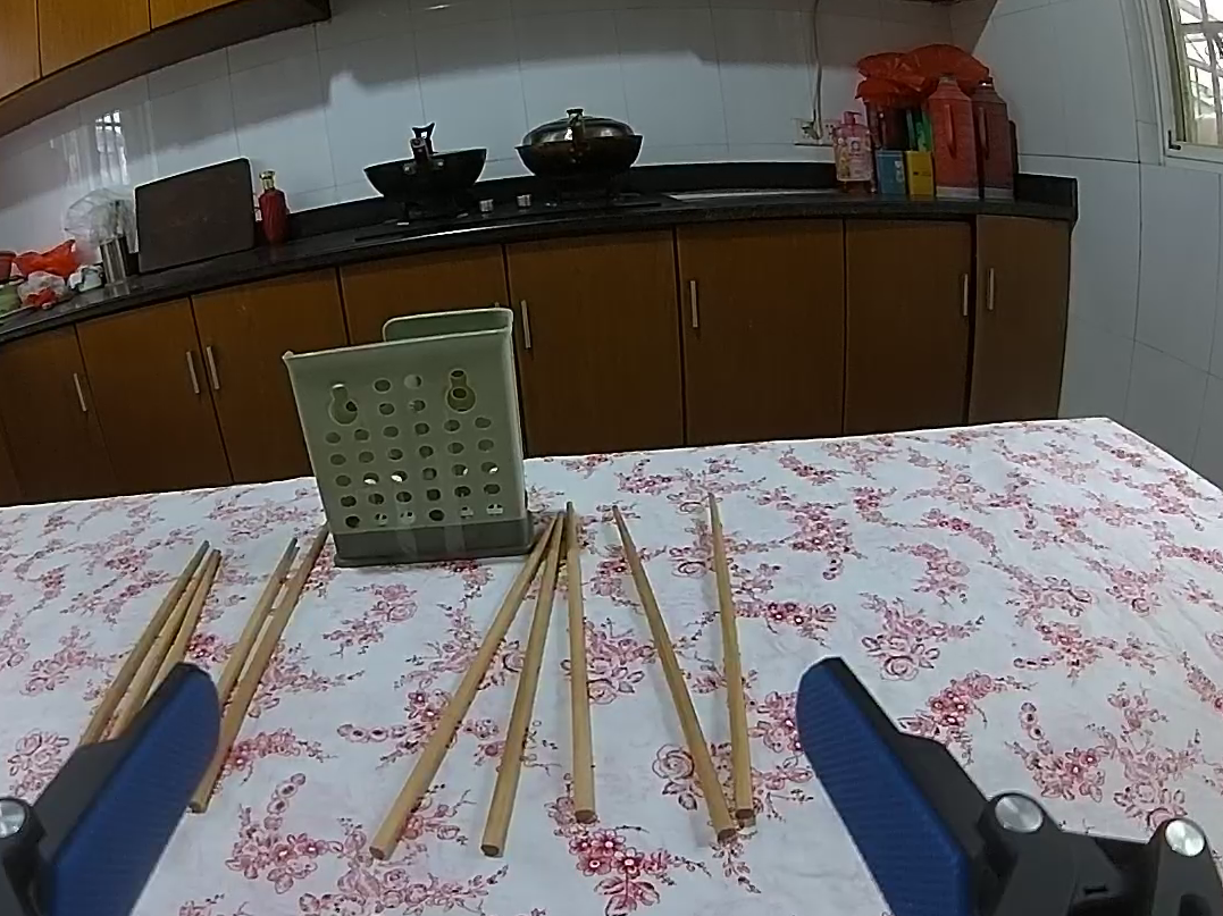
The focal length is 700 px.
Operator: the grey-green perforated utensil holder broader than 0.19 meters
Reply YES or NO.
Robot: NO
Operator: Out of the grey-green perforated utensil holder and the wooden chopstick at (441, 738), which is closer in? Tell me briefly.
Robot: The wooden chopstick is in front.
